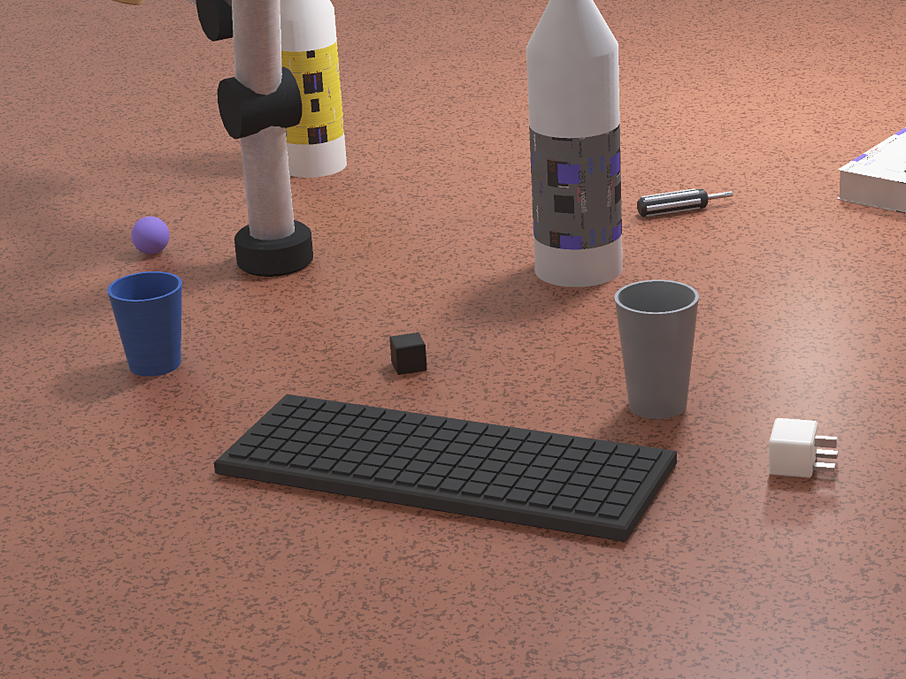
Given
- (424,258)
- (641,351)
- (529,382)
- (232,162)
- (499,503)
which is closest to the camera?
(499,503)

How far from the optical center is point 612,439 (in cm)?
166.4

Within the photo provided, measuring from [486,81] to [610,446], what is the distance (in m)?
1.047

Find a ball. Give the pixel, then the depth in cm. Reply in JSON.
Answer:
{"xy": [149, 235], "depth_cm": 207.1}

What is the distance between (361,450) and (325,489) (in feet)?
0.166

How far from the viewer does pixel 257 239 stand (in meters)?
2.024

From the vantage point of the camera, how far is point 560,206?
1.925 metres

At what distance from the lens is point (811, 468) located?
62.26 inches

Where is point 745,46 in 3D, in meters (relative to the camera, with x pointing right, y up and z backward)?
(0.391, 0.392, -2.652)

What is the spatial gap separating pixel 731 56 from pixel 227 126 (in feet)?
2.889

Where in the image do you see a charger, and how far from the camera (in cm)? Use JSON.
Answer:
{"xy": [799, 448], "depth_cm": 157.5}

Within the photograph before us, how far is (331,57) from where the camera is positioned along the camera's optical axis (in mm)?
2240

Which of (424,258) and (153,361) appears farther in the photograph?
(424,258)

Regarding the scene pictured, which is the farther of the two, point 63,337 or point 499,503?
point 63,337

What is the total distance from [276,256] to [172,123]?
1.777 ft

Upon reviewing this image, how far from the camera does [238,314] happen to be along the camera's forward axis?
194.1 centimetres

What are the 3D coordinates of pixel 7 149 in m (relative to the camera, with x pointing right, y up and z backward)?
(-0.545, 0.232, -2.430)

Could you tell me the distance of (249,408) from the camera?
175.3 centimetres

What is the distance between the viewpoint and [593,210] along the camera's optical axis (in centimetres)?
192.5
